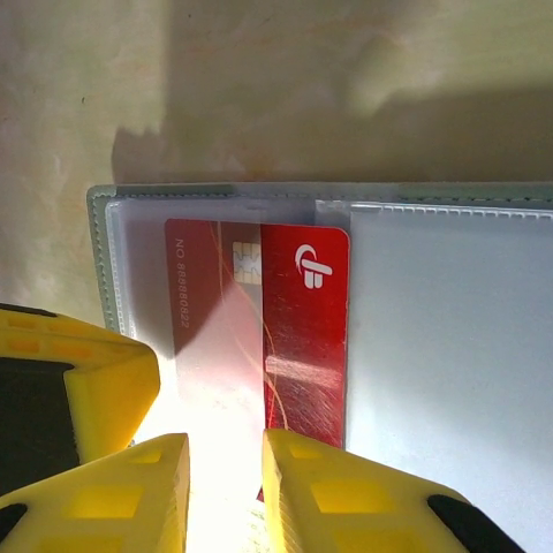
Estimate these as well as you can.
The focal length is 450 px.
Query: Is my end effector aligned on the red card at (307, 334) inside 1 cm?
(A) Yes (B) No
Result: B
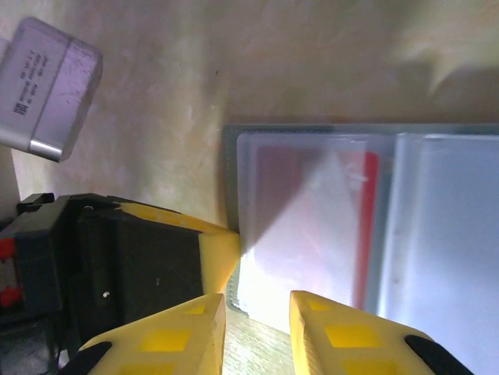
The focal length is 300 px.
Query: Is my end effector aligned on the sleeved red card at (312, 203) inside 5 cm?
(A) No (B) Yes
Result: B
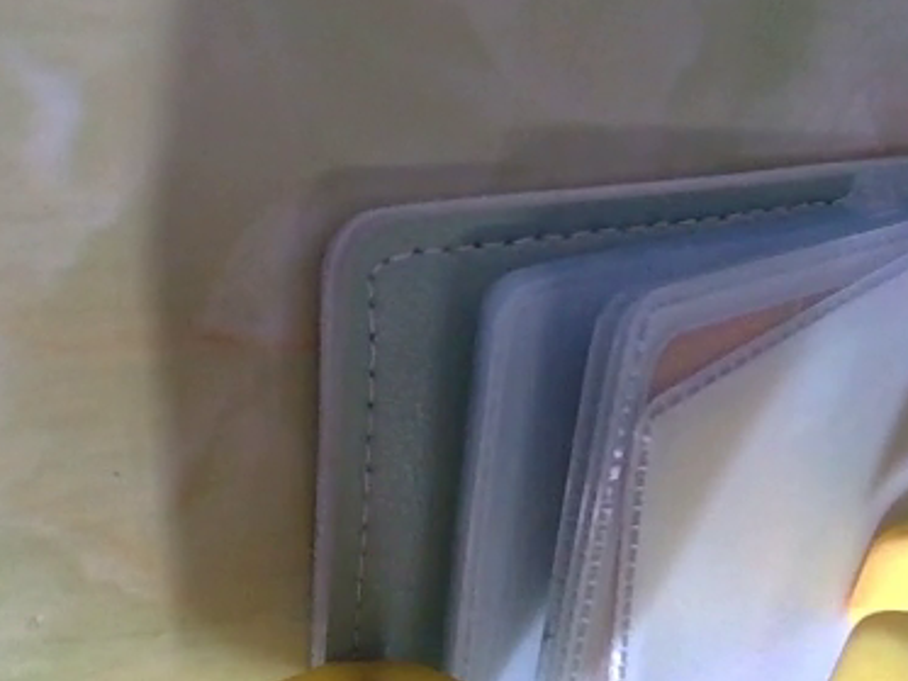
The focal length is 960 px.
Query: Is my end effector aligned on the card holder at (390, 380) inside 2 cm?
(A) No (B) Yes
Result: A
